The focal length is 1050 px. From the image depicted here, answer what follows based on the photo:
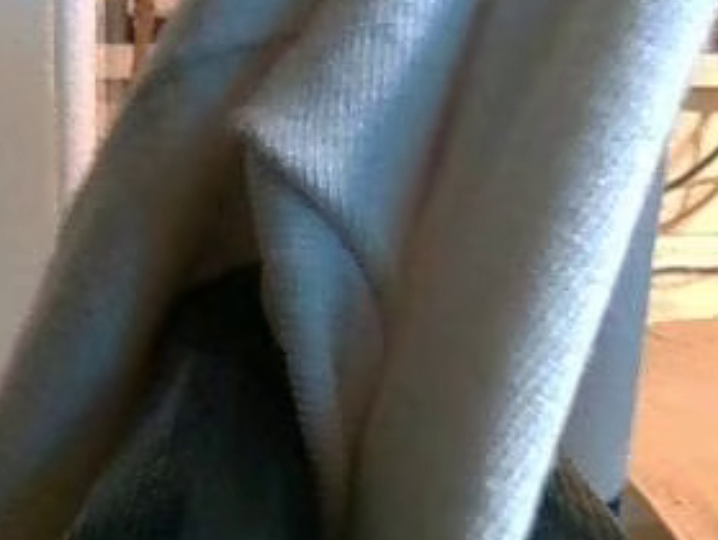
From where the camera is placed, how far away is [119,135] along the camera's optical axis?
0.078 meters

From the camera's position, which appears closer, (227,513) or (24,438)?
(227,513)

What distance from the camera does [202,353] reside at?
70mm

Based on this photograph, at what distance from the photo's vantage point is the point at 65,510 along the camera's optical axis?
79mm

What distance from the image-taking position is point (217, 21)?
0.075 metres

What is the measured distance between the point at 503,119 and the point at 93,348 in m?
0.034

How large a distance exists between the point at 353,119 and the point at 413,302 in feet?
0.040

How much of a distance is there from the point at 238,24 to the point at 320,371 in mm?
26

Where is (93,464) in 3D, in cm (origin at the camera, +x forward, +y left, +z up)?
(7.8, 2.0, -1.5)

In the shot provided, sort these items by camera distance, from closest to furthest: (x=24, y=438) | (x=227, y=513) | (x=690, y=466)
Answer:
(x=227, y=513), (x=24, y=438), (x=690, y=466)

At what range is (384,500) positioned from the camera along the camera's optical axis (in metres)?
0.062

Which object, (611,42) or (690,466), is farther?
(690,466)

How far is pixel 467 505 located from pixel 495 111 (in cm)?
2.4

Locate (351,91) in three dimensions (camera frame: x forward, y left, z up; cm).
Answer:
(6.7, 0.1, 1.1)

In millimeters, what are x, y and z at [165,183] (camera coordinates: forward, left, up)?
(75, 14, 6)

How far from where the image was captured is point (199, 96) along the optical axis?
7.5 centimetres

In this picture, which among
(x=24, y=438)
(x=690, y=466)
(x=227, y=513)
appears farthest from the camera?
(x=690, y=466)

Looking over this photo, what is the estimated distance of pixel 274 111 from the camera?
0.068 meters

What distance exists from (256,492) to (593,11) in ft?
0.118

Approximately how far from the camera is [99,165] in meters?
0.081

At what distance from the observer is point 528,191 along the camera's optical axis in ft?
0.210

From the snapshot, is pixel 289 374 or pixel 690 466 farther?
pixel 690 466
